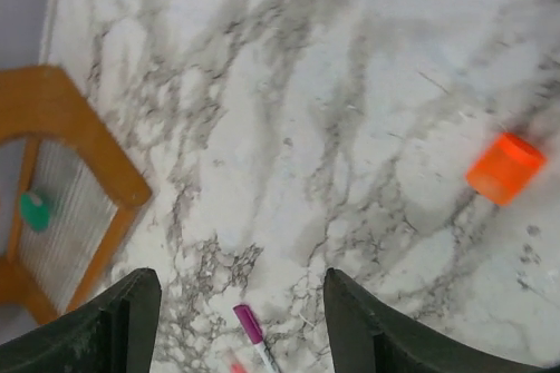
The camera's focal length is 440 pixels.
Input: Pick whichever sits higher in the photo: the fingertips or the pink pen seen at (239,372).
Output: The fingertips
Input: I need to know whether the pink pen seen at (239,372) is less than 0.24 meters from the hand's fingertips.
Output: No
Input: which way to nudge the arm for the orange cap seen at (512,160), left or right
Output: Right
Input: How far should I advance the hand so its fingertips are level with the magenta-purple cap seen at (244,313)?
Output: 128 millimeters
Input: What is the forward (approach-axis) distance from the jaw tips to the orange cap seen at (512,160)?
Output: 83 millimeters
